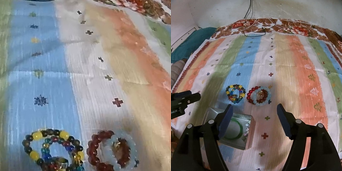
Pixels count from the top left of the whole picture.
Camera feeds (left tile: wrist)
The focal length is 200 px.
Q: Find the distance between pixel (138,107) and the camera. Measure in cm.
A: 38.5 centimetres
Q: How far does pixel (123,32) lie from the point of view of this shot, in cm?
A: 60.3 centimetres
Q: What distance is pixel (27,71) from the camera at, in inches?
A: 13.8 inches
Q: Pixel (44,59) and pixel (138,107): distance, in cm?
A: 20.5 centimetres
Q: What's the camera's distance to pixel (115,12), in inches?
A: 27.5 inches
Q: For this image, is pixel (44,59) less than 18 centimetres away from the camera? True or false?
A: false
